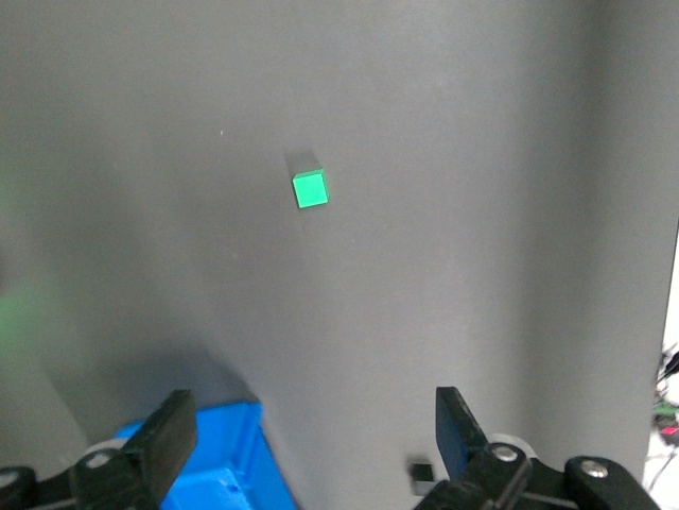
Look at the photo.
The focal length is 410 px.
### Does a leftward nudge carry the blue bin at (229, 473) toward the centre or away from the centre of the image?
away from the centre

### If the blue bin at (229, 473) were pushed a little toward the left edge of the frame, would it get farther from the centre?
yes

